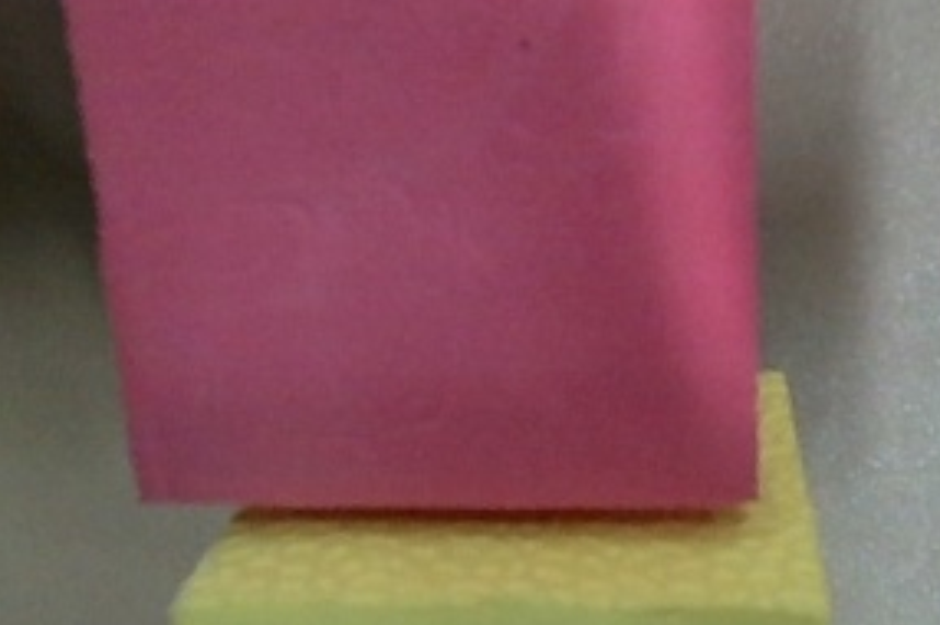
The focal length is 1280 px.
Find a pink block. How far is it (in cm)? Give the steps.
Location: (422, 93)
Opposite edges: (96, 174), (754, 174)
Apparent span = 754 - 96 = 658 px
Physical span ≈ 5.6 cm
Distance from the camera = focal length * physical span / apparent span = 1280 * 5.6 / 658 = 10.9 cm
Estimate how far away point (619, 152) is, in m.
0.107
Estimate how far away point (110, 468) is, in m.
0.187
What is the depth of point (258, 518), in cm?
12.6
